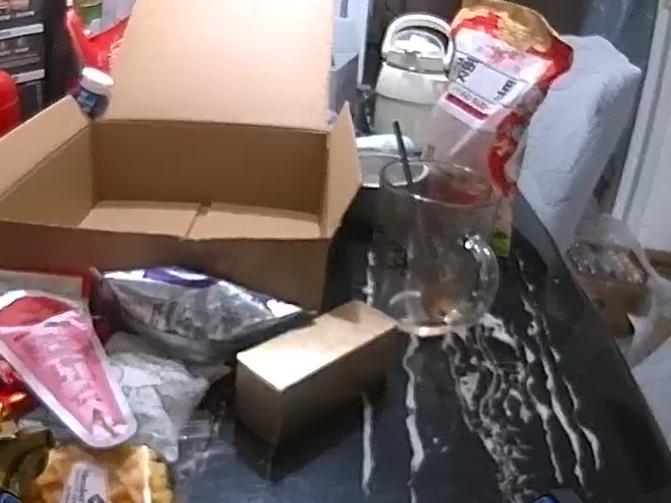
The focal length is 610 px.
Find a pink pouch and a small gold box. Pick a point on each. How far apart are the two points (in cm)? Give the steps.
Pink pouch: pixel (64, 369), depth ≈ 30.6 cm
Small gold box: pixel (315, 374), depth ≈ 32.4 cm
Gap across the image ≈ 13.3 cm
Depth gap = 32.4 − 30.6 = 1.8 cm
Total distance = √(gap across the image² + depth gap²) = √(13.3² + 1.8²) = 13.4 cm
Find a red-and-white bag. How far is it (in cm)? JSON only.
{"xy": [497, 74], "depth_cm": 50.1}
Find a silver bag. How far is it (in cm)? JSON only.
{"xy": [192, 310], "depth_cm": 34.0}
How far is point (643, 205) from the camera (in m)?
1.909
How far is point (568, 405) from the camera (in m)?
0.376
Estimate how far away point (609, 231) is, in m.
1.900
